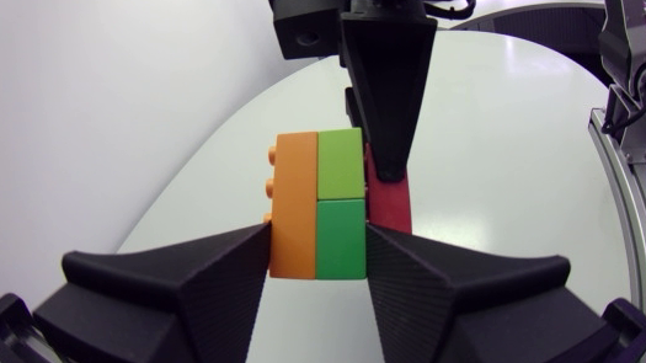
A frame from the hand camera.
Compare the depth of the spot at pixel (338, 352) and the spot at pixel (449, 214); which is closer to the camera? spot at pixel (338, 352)
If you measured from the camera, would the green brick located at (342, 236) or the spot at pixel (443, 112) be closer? green brick located at (342, 236)
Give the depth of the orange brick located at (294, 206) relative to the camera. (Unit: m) 0.110
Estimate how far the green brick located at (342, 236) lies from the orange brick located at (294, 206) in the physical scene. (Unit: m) 0.023
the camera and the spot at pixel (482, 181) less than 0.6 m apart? yes
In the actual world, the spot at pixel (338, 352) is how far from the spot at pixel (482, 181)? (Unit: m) 0.259
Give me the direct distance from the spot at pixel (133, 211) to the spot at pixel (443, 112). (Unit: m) 0.710
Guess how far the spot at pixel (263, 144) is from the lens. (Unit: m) 0.588
